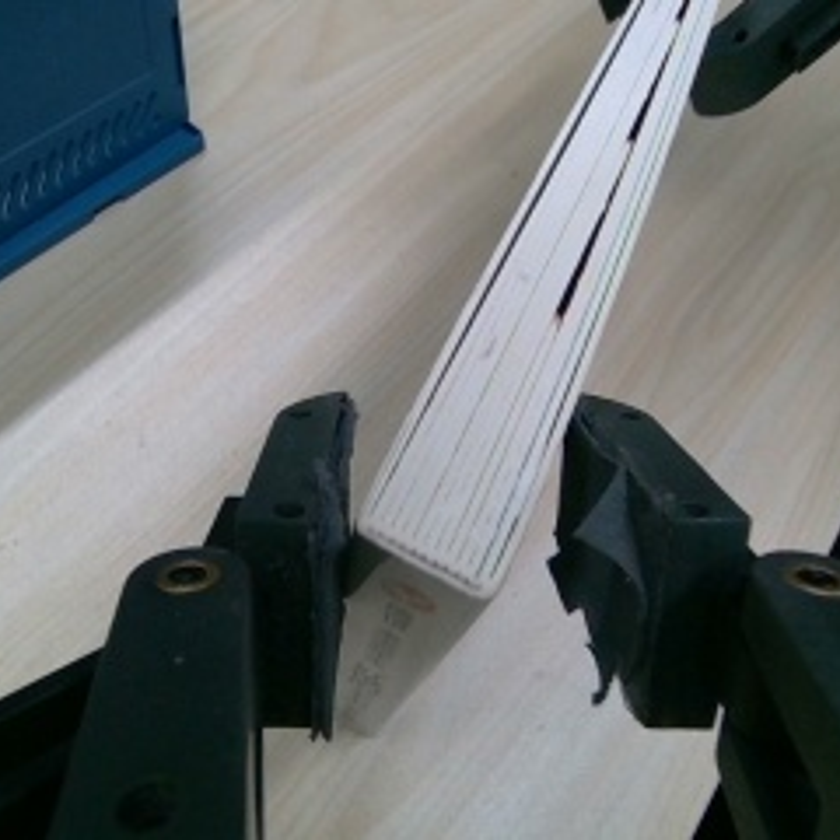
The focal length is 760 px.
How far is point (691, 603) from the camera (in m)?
0.072
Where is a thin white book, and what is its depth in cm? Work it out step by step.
Location: (460, 481)
Opposite edges: (453, 332), (579, 384)
Size in the image = sqrt((579 - 453)**2 + (384 - 332)**2) = 136 px
Physical size ~ 1.7 cm
Depth = focal length * physical size / size in the image = 760 * 1.7 / 136 = 9.5 cm
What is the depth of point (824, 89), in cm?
33.3
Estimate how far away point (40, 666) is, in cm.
18.2
